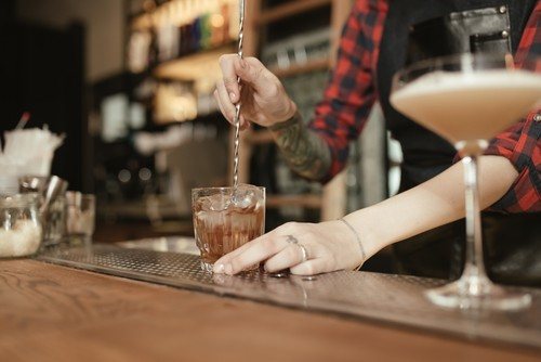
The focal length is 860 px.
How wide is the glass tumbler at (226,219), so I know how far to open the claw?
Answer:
8.7 cm.
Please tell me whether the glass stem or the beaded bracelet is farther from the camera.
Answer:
The beaded bracelet.
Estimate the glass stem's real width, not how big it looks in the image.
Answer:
1.1 cm.
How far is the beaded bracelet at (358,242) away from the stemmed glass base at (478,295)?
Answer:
20.6 cm.
